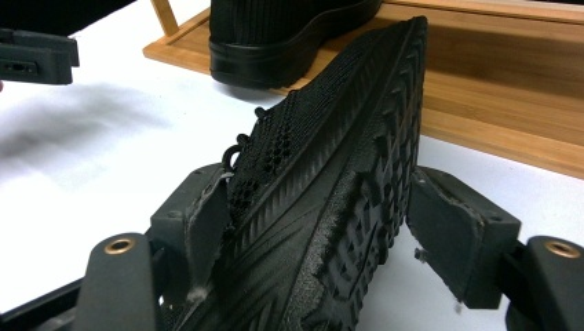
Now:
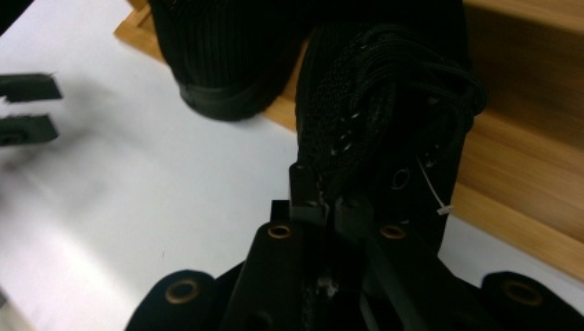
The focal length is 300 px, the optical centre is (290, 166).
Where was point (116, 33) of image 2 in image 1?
[145, 49]
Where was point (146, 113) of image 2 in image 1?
[167, 101]
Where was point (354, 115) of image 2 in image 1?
moved
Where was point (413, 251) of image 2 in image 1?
on the gripper
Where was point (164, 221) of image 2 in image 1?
[180, 182]
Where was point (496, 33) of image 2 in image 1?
[479, 37]
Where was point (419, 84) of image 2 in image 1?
moved
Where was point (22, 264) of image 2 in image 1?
out of view
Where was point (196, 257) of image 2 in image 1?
hidden
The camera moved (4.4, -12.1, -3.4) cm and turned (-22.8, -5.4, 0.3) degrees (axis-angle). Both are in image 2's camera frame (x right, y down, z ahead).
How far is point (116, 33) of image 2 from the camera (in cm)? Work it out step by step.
Match in image 1: (145, 49)
Lens distortion: small
Corrected for the turn = (145, 49) rotated by (22.8, 5.4, -0.3) degrees = (142, -112)
Disparity in y = -112 - 33 = -145 px
Pixels from centre = -112 - 166 = -278 px
Depth = (focal length * move down - pixels from centre * move ahead) / disparity = (300 * (-12.1) - (-278) * (-3.4)) / (-145) = (-3630 - 945.2) / (-145) = -4575.2 / (-145) = 31.6 cm
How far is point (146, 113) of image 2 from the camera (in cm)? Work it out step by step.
Match in image 1: (167, 101)
Lens distortion: small
Corrected for the turn = (167, 101) rotated by (22.8, 5.4, -0.3) degrees = (179, -38)
Disparity in y = -38 - 113 = -151 px
Pixels from centre = -38 - 166 = -204 px
Depth = (focal length * move down - pixels from centre * move ahead) / disparity = (300 * (-12.1) - (-204) * (-3.4)) / (-151) = (-3630 - 693.6) / (-151) = -4323.6 / (-151) = 28.6 cm
